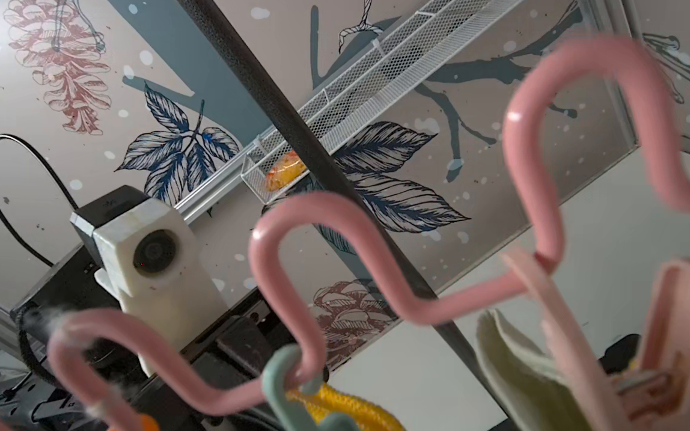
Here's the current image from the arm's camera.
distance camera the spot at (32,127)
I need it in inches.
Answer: 23.4 inches
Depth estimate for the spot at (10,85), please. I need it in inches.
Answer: 22.5 inches
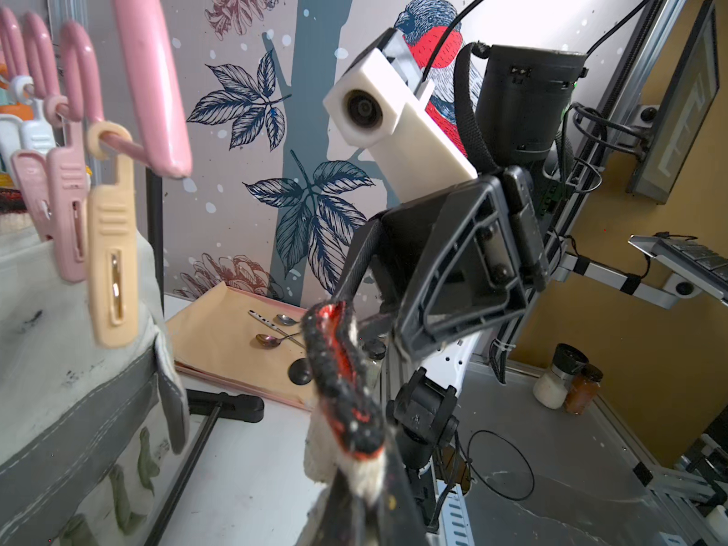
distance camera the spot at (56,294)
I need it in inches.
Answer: 6.0 inches
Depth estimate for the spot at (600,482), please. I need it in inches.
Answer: 21.9 inches
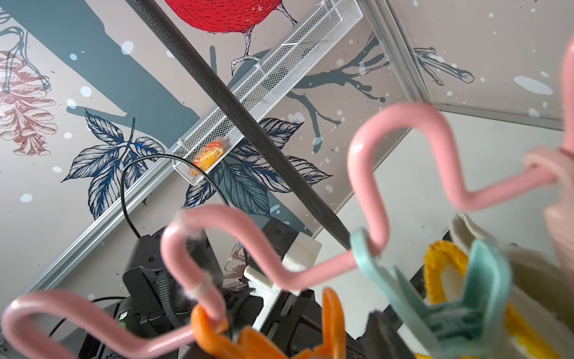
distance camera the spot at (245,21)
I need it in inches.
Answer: 22.2 inches
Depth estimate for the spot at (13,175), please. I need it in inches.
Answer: 20.1 inches
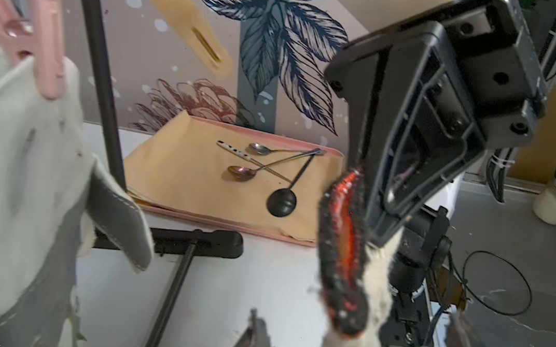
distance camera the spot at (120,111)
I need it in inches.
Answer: 33.7 inches
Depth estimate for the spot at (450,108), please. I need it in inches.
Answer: 5.9 inches
